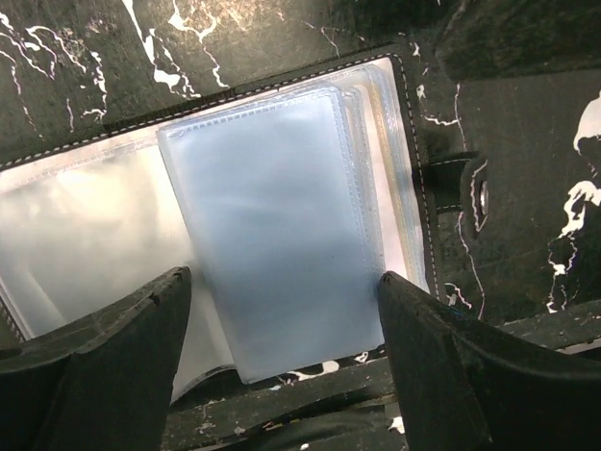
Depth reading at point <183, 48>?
12.9cm.

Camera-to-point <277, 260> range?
14.0cm.

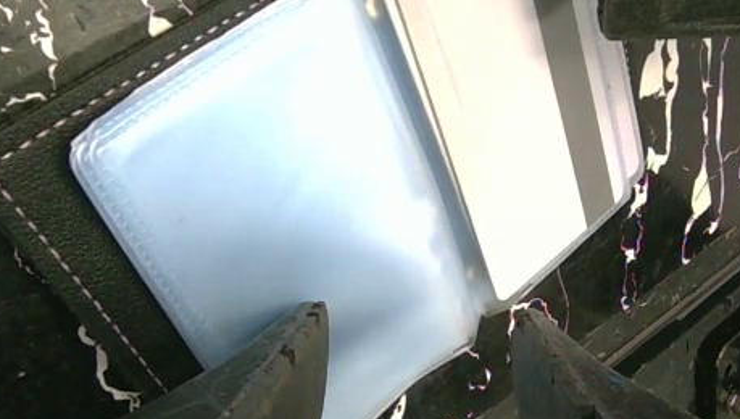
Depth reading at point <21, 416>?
12.6cm.

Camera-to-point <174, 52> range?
12.5cm.

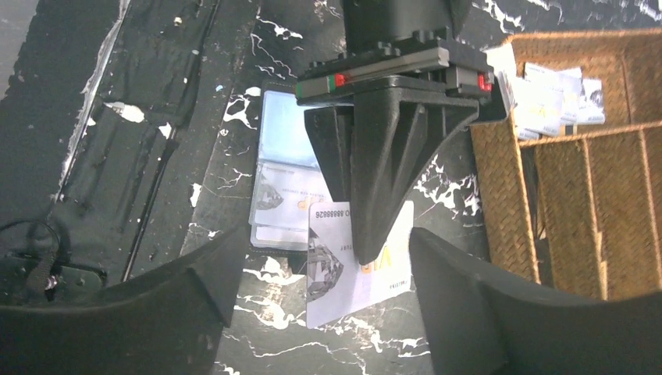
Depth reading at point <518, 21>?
39.3cm.

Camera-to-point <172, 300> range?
9.5cm.

